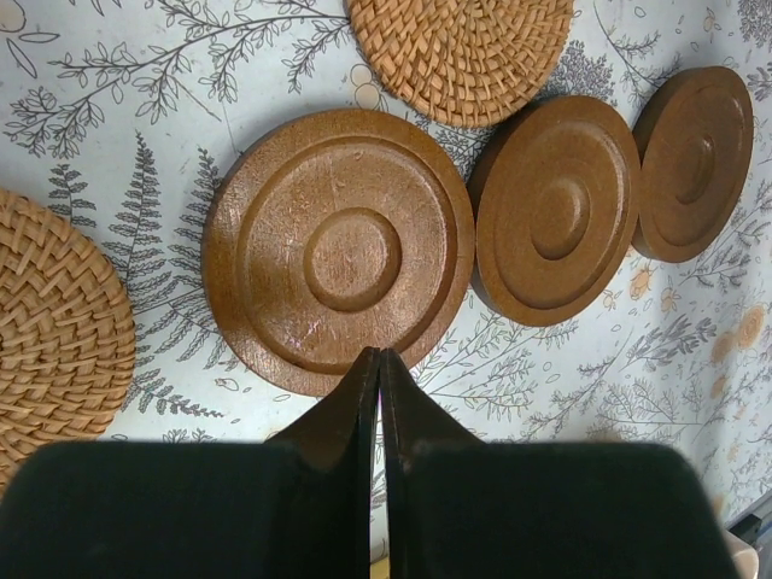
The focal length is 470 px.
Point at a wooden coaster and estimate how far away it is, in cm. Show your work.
Location: (339, 238)
Edge pixels: (206, 292), (469, 203)
Size in the image = √((469 - 206)² + (292 - 203)²) = 278 px
Real size ≈ 10.7 cm
Depth = focal length × real size / size in the image = 470 × 10.7 / 278 = 18.1 cm
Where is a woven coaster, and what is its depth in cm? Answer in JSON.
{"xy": [65, 308], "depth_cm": 13.6}
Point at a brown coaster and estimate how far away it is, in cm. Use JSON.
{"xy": [467, 63], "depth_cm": 18.1}
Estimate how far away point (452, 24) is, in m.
0.17
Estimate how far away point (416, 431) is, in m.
0.08
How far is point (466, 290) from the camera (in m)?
0.20
